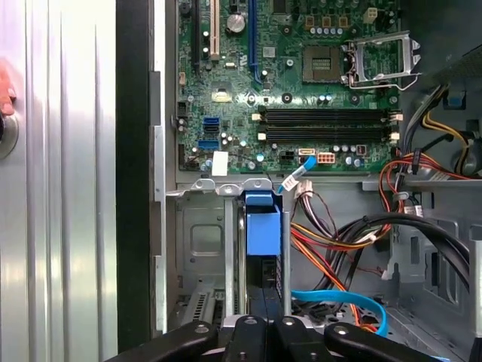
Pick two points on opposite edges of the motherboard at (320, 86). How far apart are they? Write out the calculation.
True span ≈ 24.5 cm
Edges: (177, 86), (398, 86)
Span in pixels = 398 - 177 = 221 px
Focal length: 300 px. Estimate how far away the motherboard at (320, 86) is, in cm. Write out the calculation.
Distance = focal length × true span / span in pixels = 300 × 24.5 / 221 = 33.3 cm
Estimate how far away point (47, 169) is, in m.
0.34
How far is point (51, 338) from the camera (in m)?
0.34
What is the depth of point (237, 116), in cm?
32.6
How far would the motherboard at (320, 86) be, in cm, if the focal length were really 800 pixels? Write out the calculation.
Distance = focal length × true span / span in pixels = 800 × 24.5 / 221 = 88.7 cm
